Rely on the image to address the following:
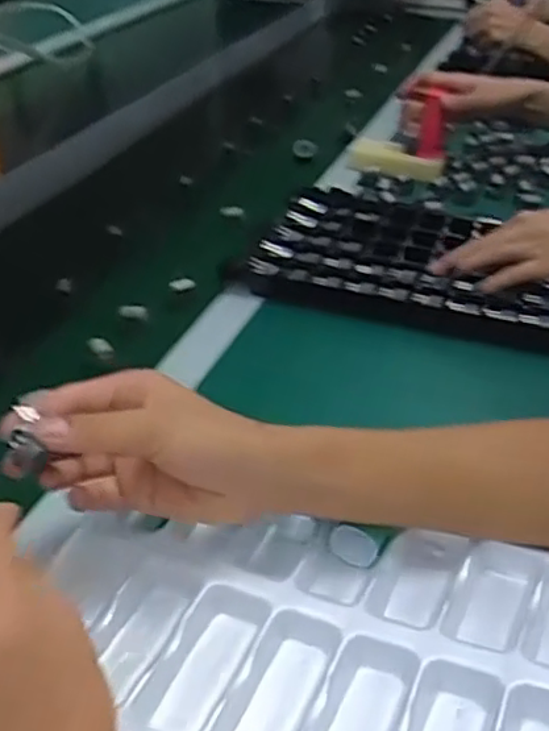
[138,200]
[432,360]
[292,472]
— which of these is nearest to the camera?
[292,472]

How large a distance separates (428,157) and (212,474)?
0.658 metres

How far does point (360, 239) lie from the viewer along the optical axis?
0.778m

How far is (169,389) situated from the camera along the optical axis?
0.429m

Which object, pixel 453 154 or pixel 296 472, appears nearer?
pixel 296 472

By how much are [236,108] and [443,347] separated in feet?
2.105

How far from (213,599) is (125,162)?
2.136ft

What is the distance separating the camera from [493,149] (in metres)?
0.994

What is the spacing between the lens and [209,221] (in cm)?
85.7

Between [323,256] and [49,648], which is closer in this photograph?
[49,648]

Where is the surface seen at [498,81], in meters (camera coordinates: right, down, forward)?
(0.270, -0.342, 0.910)

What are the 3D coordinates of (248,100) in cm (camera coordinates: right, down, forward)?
(-4.0, -40.7, 117.9)

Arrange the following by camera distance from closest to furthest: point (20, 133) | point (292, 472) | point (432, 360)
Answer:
point (292, 472) → point (432, 360) → point (20, 133)

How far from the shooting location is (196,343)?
2.327ft

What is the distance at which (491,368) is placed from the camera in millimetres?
670

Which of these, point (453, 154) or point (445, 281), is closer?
point (445, 281)

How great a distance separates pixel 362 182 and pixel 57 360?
458mm

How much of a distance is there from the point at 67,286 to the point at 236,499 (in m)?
0.393

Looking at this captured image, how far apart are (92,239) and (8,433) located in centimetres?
43.2

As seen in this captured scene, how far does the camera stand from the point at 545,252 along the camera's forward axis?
0.648 m

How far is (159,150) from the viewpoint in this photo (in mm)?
984

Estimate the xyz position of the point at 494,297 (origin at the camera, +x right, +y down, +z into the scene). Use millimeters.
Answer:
(196, -61, 662)

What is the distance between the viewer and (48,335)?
2.234 ft
